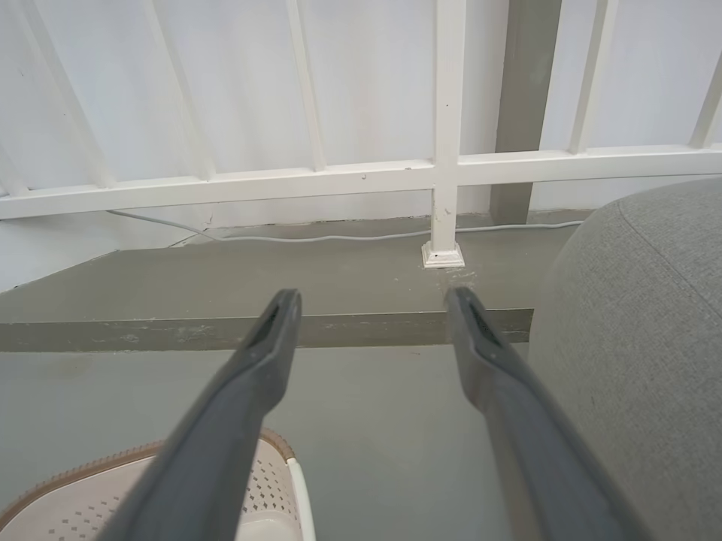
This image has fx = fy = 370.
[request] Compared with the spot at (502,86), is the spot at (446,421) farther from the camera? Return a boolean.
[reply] False
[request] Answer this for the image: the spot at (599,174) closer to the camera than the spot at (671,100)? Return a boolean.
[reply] True
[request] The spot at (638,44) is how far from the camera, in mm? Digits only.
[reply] 633
